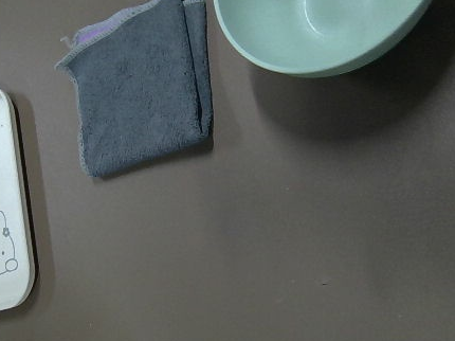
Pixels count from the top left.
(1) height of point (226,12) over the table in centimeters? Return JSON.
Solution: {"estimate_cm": 5.0}
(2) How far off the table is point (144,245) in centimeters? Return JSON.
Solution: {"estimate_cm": 0.0}
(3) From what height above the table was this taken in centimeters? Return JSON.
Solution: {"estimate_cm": 31.0}
